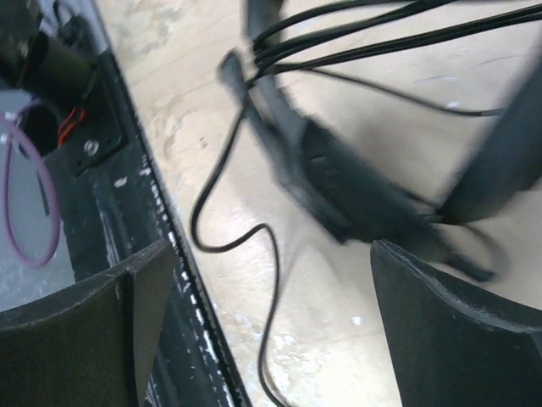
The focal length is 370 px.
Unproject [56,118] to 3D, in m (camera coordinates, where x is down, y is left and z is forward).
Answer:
(-0.093, 0.235, 0.403)

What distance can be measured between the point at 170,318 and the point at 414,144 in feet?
0.757

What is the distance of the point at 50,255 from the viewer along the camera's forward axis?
36.0 cm

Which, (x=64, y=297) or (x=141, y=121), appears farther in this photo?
(x=141, y=121)

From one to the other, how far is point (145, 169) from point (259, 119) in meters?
0.207

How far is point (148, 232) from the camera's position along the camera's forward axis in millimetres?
330

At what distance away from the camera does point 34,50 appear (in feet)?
1.087

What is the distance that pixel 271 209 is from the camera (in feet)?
0.965

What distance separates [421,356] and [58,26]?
52.8cm

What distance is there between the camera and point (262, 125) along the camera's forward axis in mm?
177

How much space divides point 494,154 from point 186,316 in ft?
0.806

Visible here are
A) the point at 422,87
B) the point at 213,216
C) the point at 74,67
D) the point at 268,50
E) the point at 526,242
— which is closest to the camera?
the point at 268,50

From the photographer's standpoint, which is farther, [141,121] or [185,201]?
[141,121]

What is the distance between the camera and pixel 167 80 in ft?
1.223

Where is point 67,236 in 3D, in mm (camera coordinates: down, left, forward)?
(32, 200, 361)

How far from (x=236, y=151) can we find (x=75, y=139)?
187 mm

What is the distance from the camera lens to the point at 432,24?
28.1 cm

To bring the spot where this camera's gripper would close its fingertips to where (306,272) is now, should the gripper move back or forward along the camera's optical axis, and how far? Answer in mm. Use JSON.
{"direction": "forward", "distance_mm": 121}

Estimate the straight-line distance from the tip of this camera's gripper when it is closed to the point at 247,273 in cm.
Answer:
14.5

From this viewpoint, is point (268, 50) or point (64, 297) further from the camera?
point (268, 50)

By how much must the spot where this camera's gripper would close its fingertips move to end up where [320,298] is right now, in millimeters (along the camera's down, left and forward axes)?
(50, -35, 113)

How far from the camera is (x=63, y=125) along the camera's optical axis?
39.5cm

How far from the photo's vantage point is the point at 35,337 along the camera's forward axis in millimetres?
64

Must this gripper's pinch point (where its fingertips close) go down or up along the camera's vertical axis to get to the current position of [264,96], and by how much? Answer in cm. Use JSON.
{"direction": "up", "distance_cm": 6.9}

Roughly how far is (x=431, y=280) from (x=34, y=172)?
435 mm

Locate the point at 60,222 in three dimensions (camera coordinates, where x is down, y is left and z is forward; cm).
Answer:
(1.9, 21.2, 37.1)

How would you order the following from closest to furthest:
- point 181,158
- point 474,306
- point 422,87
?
1. point 474,306
2. point 422,87
3. point 181,158
